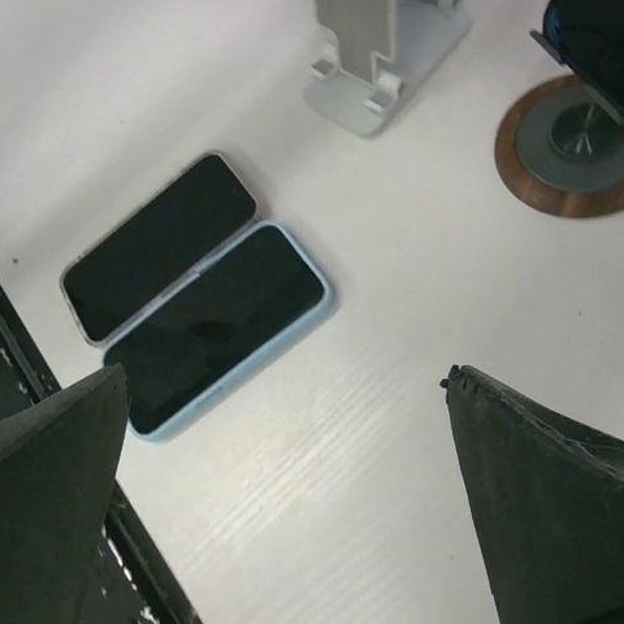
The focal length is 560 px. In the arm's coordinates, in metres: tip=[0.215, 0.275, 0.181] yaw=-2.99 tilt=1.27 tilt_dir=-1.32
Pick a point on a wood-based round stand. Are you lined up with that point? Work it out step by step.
Wood-based round stand: pixel (580, 195)
Spot straight below the gripper: (387, 453)
Offset right in the image ≈ 0.115 m
Offset up in the image ≈ 0.131 m
Image right, in the arm's axes = (cos(yaw), sin(yaw)) = (cos(-2.99), sin(-2.99)) = (-0.989, -0.151)
Image up, in the arm's axes = (-sin(yaw), cos(yaw)) = (0.151, -0.989)
Move = offset right × image right + offset up × image up = 0.115 × (-0.989, -0.151) + 0.131 × (0.151, -0.989) = (-0.094, -0.147) m
Target = tip + move = (0.215, 0.275) + (-0.094, -0.147) = (0.121, 0.128) m
Distance to move = √((-0.094)² + (-0.147)²) = 0.174 m
Lined up (within 0.02 m)? 0.174 ≥ 0.02, so no
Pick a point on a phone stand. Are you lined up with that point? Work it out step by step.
Phone stand: pixel (393, 38)
Spot straight below the gripper: (387, 453)
Offset right in the image ≈ 0.027 m
Offset up in the image ≈ 0.221 m
Image right, in the arm's axes = (cos(yaw), sin(yaw)) = (cos(-2.99), sin(-2.99)) = (-0.989, -0.151)
Image up, in the arm's axes = (-sin(yaw), cos(yaw)) = (0.151, -0.989)
Move = offset right × image right + offset up × image up = 0.027 × (-0.989, -0.151) + 0.221 × (0.151, -0.989) = (0.007, -0.223) m
Target = tip + move = (0.215, 0.275) + (0.007, -0.223) = (0.222, 0.052) m
Distance to move = √(0.007² + (-0.223)²) = 0.223 m
Lined up (within 0.02 m)? 0.223 ≥ 0.02, so no
